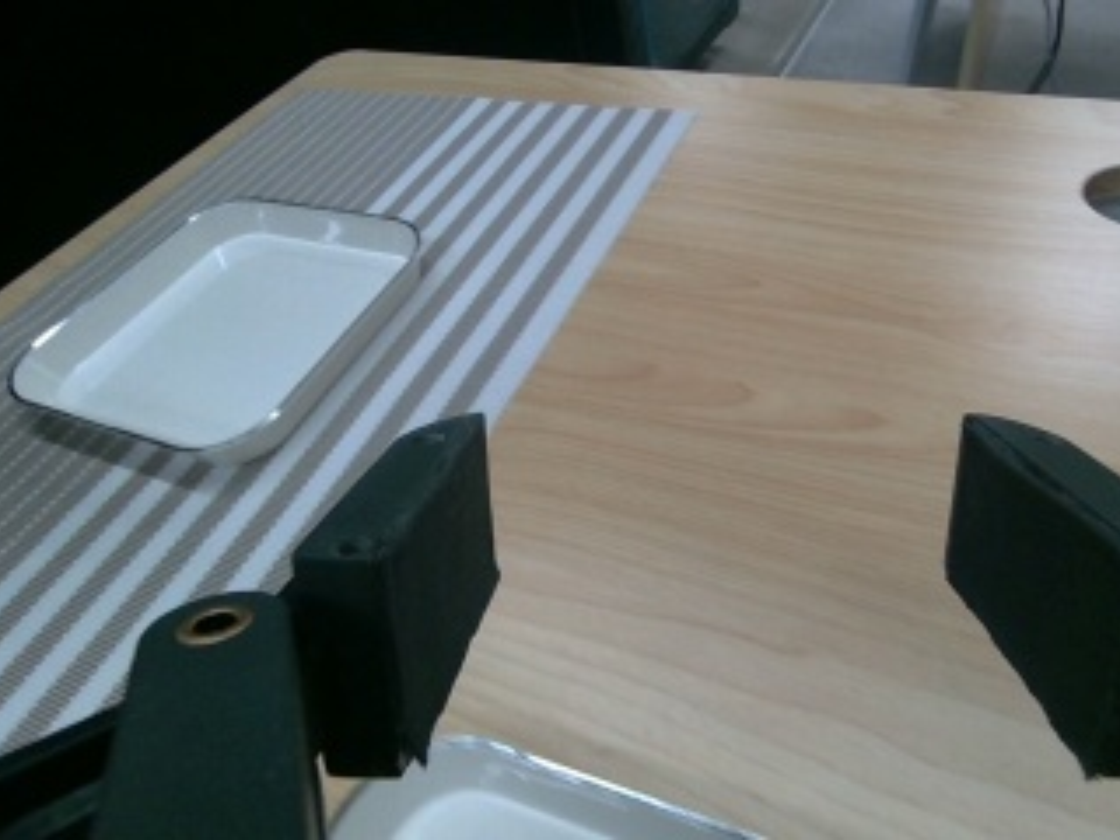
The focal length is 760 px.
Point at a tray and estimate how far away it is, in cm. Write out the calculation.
Position in the image: (194, 358)
Edge pixels: (109, 428), (379, 217)
Size in pixels = √((379 − 109)² + (428 − 217)²) = 343 px
Real size ≈ 15.3 cm
Depth = focal length × real size ÷ size in pixels = 760 × 15.3 ÷ 343 = 33.9 cm
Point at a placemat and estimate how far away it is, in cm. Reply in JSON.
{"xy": [85, 530], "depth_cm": 29.3}
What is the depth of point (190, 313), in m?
0.377
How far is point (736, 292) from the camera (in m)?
0.333
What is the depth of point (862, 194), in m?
0.368
